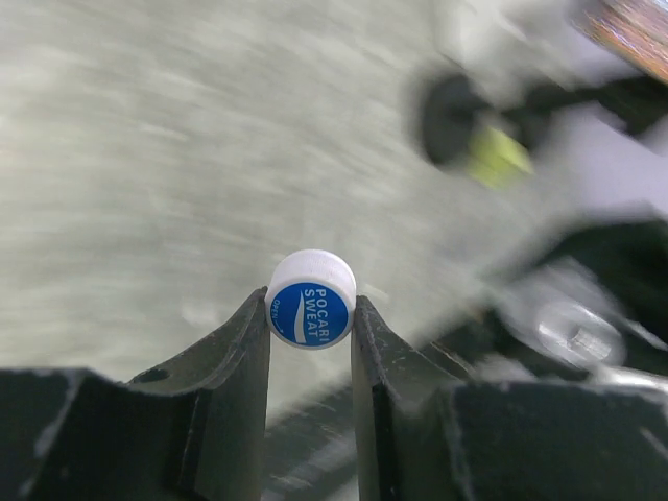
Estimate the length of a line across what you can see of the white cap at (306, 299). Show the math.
True span: about 2.8 cm
Opposite edges: (265, 299), (355, 299)
Apparent span = 355 - 265 = 90 px
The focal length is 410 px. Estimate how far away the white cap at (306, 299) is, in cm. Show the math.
Distance from the camera = focal length * true span / apparent span = 410 * 2.8 / 90 = 12.8 cm
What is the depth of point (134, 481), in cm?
2.9
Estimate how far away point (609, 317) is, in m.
0.262
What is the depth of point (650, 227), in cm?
23.5
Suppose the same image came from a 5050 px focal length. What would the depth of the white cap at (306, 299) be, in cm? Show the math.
Distance from the camera = focal length * true span / apparent span = 5050 * 2.8 / 90 = 157.1 cm
